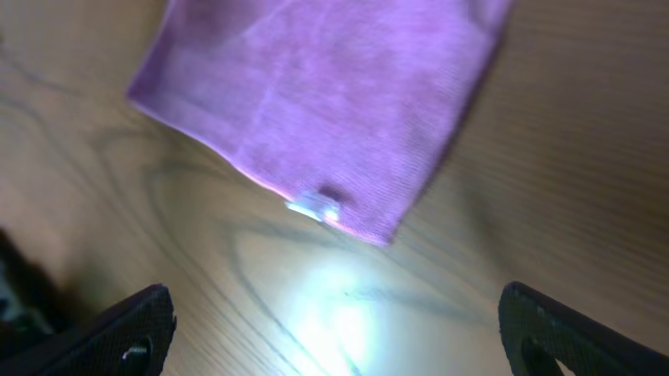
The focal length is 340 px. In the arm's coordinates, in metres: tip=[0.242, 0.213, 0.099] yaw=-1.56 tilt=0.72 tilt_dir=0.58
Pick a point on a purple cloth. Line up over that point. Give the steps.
Purple cloth: pixel (317, 87)
Where the gripper would land: (414, 276)
Gap right in the picture ≈ -0.061 m
Gap up in the picture ≈ 0.125 m
Picture right, in the arm's axes = (cos(yaw), sin(yaw)) = (cos(-1.56), sin(-1.56)) = (0.011, -1.000)
Picture up, in the arm's axes = (-sin(yaw), cos(yaw)) = (1.000, 0.011)
Move = gap right × picture right + gap up × picture up = -0.061 × (0.011, -1.000) + 0.125 × (1.000, 0.011) = (0.124, 0.062) m
Target = tip + move = (0.242, 0.213) + (0.124, 0.062) = (0.366, 0.275) m
Length of the move = √(0.124² + 0.062²) = 0.139 m
Lined up to begin with (within 0.02 m)? 0.139 ≥ 0.02, so no
